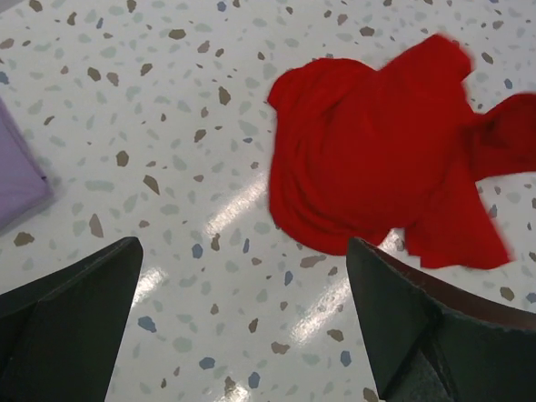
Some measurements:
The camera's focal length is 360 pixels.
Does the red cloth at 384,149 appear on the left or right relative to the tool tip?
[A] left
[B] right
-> [B]
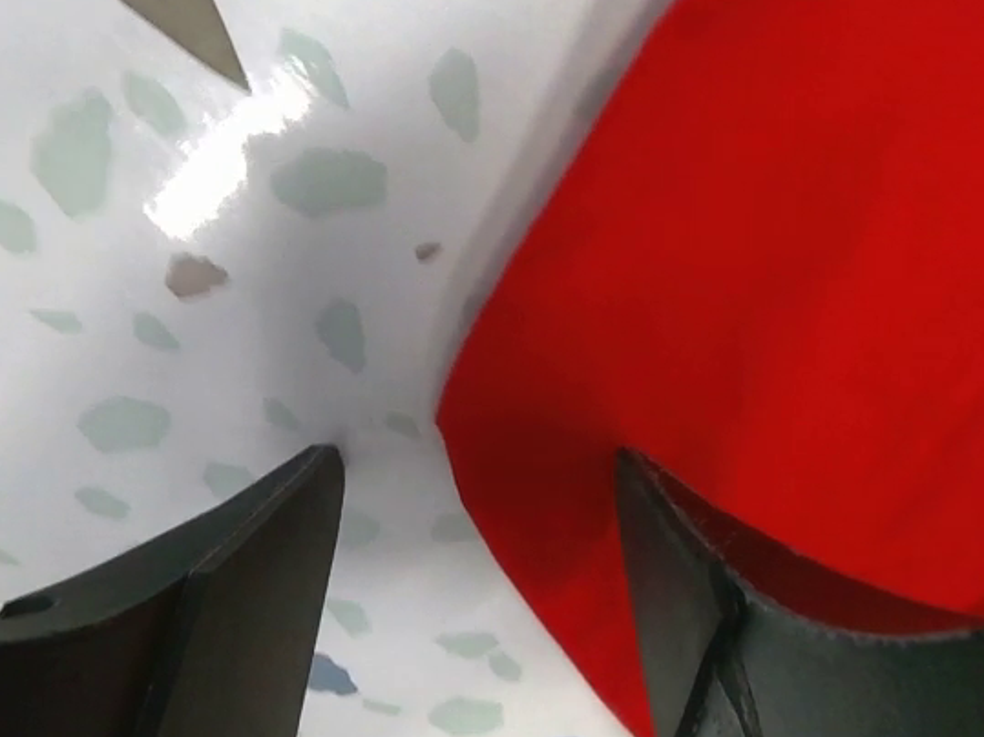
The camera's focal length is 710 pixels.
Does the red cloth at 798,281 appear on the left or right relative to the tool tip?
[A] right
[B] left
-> [A]
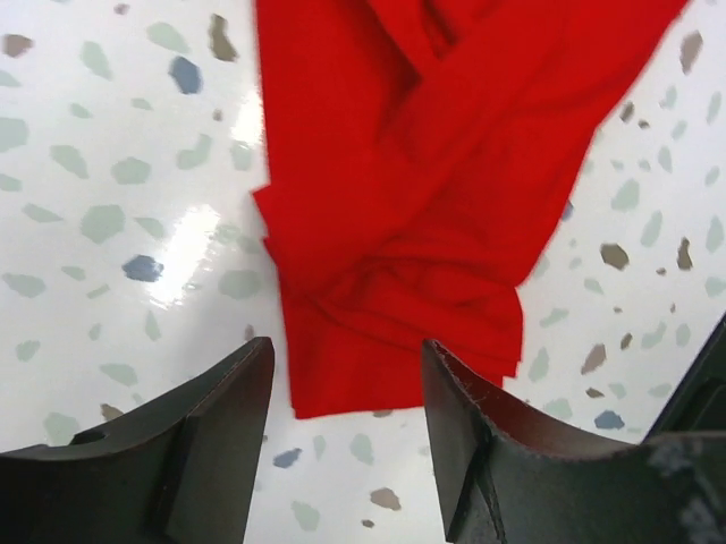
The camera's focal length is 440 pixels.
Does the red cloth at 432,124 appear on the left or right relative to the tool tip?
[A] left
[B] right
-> [B]
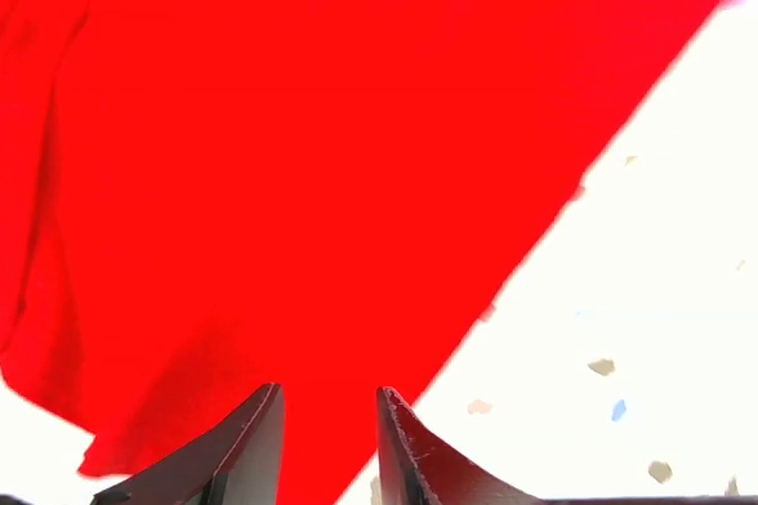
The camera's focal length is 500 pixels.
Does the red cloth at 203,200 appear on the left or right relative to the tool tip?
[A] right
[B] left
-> [B]
